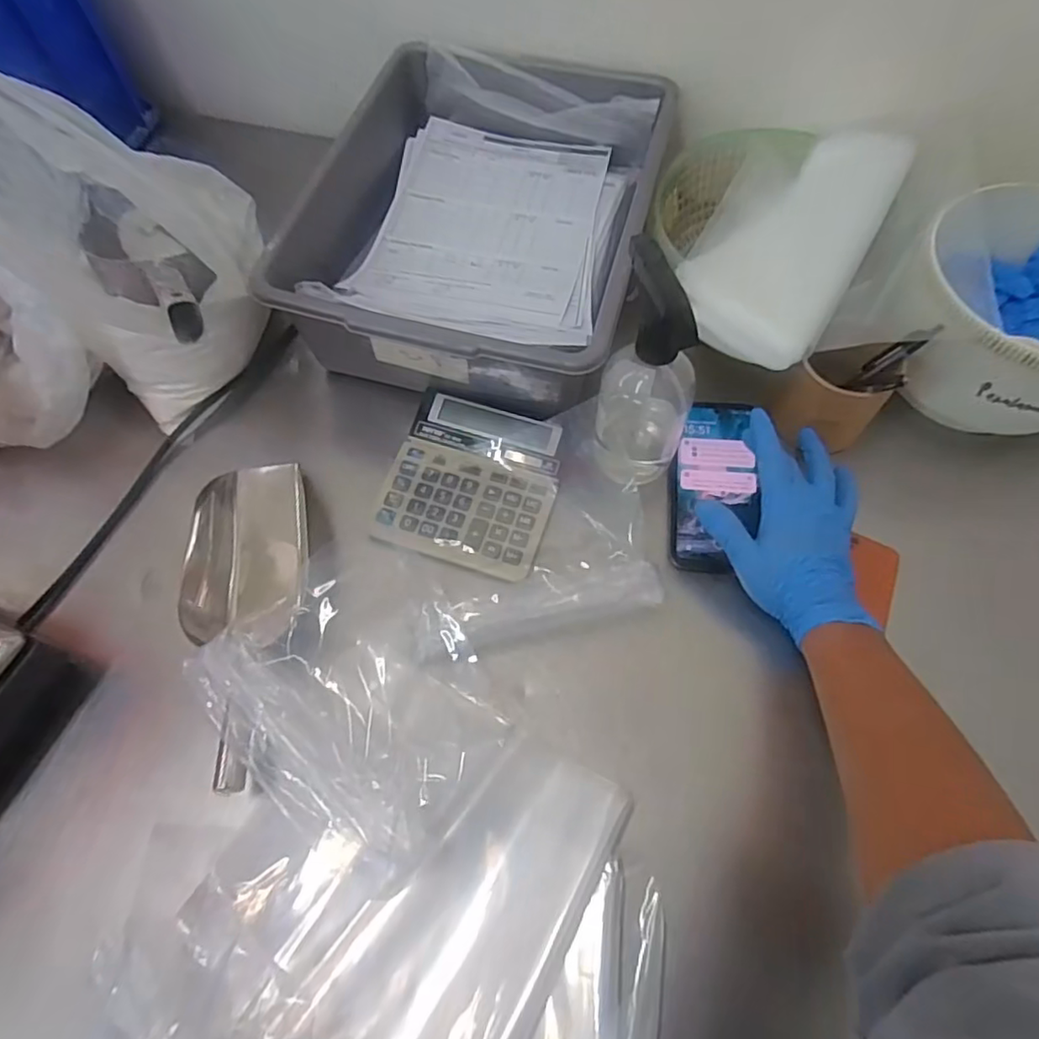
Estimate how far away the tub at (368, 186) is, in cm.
60.4
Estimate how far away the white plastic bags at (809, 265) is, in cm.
56.6
